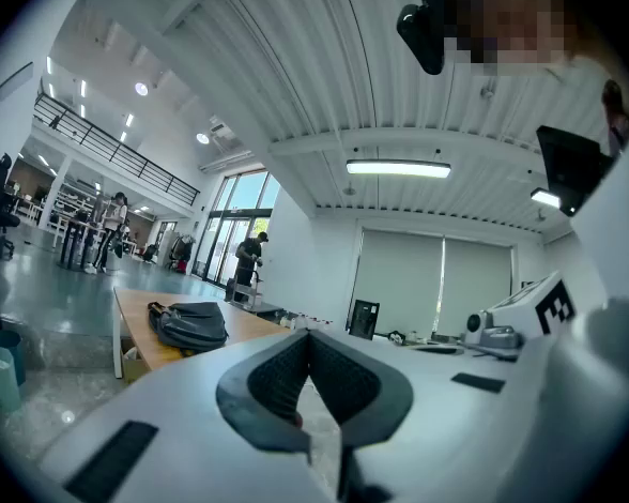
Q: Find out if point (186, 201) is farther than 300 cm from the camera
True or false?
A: True
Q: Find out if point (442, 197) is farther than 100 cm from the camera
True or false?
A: True
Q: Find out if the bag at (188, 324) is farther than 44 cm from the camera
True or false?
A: True
